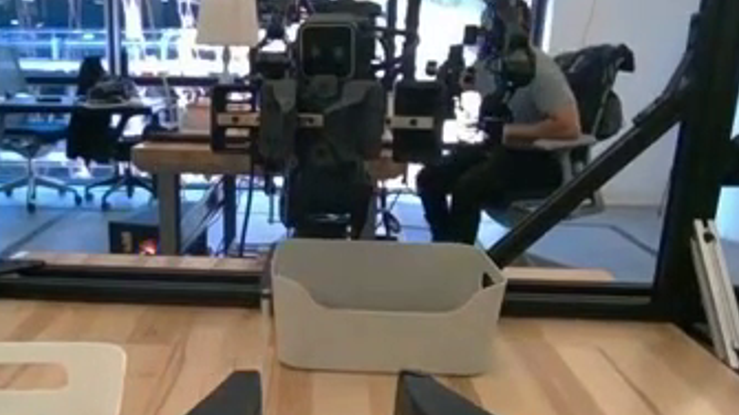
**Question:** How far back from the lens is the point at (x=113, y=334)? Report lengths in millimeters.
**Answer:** The depth is 656 millimeters.

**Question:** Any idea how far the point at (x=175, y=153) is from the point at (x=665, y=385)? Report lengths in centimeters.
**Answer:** I get 160.4 centimeters.

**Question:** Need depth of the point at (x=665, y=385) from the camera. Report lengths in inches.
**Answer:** It's 24.6 inches away.

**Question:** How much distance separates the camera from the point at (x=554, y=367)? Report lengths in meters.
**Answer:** The point at (x=554, y=367) sits about 0.646 meters away.

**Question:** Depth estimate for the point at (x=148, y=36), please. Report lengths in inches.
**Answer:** It's about 178.0 inches away.

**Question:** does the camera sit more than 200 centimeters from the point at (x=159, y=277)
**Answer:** Nope.

